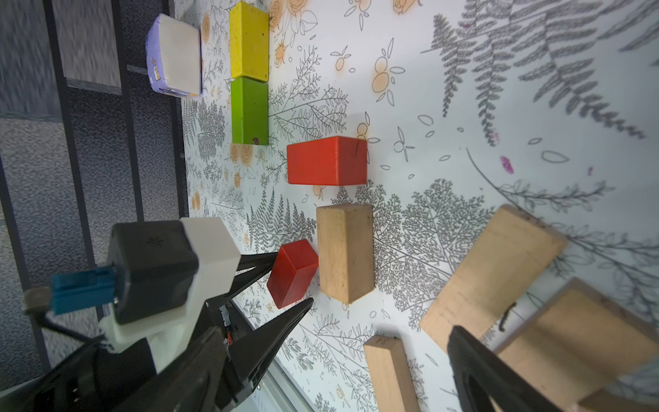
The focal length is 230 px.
From the tips of the fingers, how far forward along the approach axis is the tan block seen at 344,220?
=> 6.5 cm from the fingertips.
How far above or below the gripper's pointing line is the red block seen at 328,160 in the wrist camera image?
=> Moving 4.6 cm up aligns it.
Is the green block seen at 248,90 on the gripper's right or left side?
=> Pretty sure it's left.
How far off are the gripper fingertips from the yellow block seen at 248,20?
=> The gap is 26.7 cm.
vertical offset of the green block seen at 248,90 from the tool axis in the gripper's frame?
=> A correction of 8.2 cm up.
How far in front of the tool tip does the red block seen at 328,160 sit along the gripper's pointing direction, ignoring sideways offset?
=> The red block seen at 328,160: 8.5 cm.
How far in front of the end effector tip, along its axis, is the green block seen at 248,90?
=> About 19.9 cm.
